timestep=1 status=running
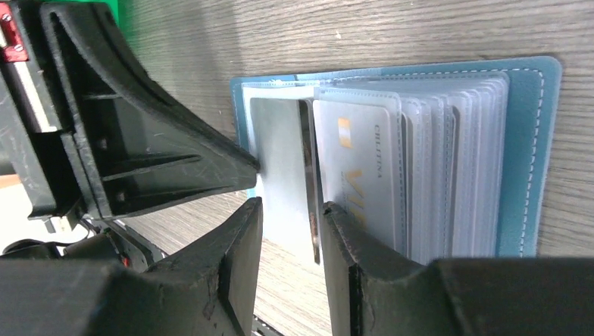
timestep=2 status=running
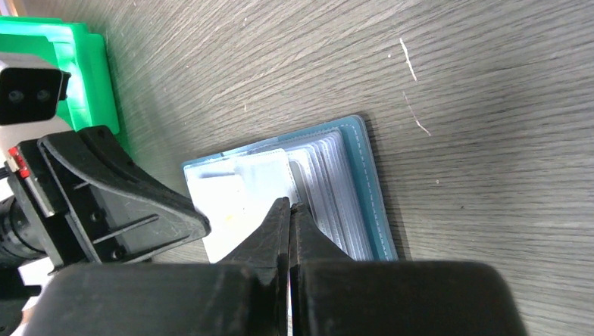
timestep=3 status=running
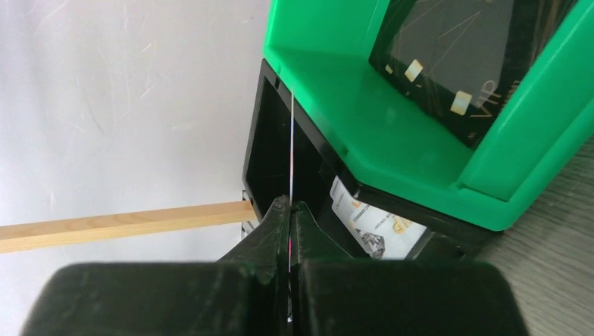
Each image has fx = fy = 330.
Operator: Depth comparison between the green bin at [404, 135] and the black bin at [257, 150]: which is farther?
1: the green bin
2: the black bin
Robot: 2
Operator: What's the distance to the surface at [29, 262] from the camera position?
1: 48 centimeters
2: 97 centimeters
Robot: 1
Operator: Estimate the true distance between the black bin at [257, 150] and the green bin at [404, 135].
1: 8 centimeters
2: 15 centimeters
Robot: 2
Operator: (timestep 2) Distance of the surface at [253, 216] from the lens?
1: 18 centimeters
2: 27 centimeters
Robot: 1
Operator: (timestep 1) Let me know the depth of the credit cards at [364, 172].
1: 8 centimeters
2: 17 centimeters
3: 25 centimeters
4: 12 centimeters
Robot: 4
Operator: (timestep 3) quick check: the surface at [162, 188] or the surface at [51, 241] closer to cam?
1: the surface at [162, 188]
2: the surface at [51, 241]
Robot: 2
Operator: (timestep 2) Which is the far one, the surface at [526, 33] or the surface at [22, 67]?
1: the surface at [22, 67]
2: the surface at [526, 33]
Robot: 1
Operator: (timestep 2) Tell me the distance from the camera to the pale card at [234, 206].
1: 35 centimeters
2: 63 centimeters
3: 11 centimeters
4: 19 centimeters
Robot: 4
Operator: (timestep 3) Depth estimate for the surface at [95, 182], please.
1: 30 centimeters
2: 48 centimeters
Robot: 2
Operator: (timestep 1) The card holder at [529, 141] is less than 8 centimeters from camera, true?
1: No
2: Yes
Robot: 1
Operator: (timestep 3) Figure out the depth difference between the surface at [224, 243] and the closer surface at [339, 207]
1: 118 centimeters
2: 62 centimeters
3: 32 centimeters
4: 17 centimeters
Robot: 3
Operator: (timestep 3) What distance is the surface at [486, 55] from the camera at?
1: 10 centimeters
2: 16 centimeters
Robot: 2
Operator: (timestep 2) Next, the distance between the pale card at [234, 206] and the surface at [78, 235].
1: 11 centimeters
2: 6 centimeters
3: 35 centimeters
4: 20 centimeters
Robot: 1
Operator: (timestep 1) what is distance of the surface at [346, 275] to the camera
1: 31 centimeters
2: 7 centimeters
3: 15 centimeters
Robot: 2
